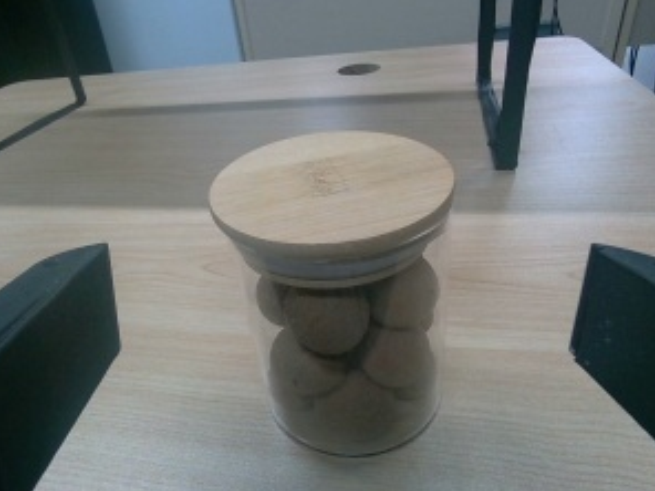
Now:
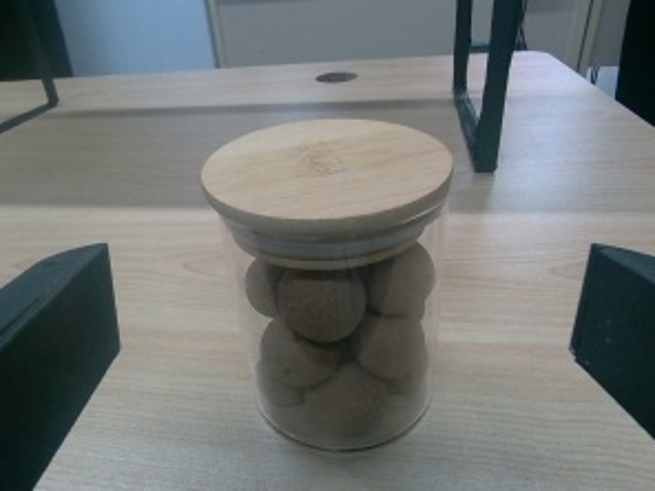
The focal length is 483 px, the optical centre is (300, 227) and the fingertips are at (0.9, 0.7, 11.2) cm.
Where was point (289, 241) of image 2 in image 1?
[290, 263]
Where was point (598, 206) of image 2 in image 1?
[622, 205]
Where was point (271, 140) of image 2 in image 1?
[278, 156]
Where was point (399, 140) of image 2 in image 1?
[403, 156]
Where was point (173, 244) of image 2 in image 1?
[194, 245]
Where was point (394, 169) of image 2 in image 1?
[396, 188]
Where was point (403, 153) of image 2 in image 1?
[406, 171]
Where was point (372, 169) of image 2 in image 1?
[374, 188]
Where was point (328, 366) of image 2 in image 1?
[335, 375]
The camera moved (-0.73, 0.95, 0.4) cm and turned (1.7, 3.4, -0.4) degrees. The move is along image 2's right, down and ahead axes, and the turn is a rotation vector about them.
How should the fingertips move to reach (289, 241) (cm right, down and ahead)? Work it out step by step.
Match in image 1: (290, 263)
Lens distortion: small
Without the rotation = (290, 263) rotated by (-1.7, -3.4, 0.4) degrees = (261, 277)
Parallax in y = 277 - 241 = 36 px
Pixels from centre = 277 - 227 = 50 px
Depth = (focal length · move down - pixels from centre · move ahead) / parallax = (483 · 0.95 - 50 · 0.4) / 36 = (458.85 - 20) / 36 = 438.85 / 36 = 12.2 cm
Right of the camera = (x - centre x) · depth / focal length = (289 - 300) · 12.2 / 483 = -0.3 cm
Down from the camera = (y - centre y) · depth / focal length = (241 - 227) · 12.2 / 483 = 0.4 cm
From the fingertips = (right, down, depth) - fingertips = (-0.3, 0.4, 12.2) - (0.9, 0.7, 11.2) = (-1.2, -0.3, 1.0) cm
Between the fingers? maybe
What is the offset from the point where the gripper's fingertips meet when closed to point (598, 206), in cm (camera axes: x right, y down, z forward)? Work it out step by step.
Match in image 1: (622, 205)
Lens distortion: small
Without the rotation = (622, 205) rotated by (-1.7, -3.4, 0.4) degrees = (582, 222)
Parallax in x = 582 - 598 = -16 px
Pixels from centre = 582 - 300 = 282 px
Depth = (focal length · move right - pixels from centre · move ahead) / parallax = (483 · (-0.73) - 282 · 0.4) / (-16) = (-352.59 - 112.8) / (-16) = -465.39 / (-16) = 29.1 cm
Right of the camera ≈ 18.2 cm
Down from the camera ≈ -1.2 cm
From the fingertips = (right, down, depth) - fingertips = (18.2, -1.2, 29.1) - (0.9, 0.7, 11.2) = (17.3, -1.9, 17.9) cm
Between the fingers? no
